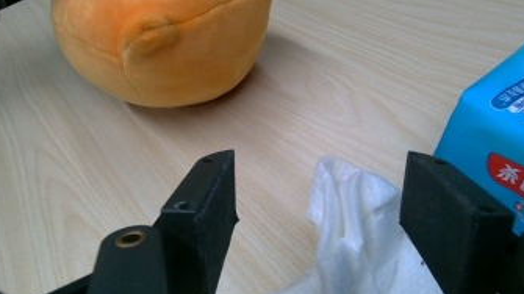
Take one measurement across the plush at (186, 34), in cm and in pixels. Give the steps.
Actual size: about 12.0 cm
Edge pixels: (55, 34), (263, 34)
Apparent size = 263 - 55 = 208 px
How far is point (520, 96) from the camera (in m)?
0.118
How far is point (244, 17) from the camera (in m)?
0.199
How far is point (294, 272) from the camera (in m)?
0.156
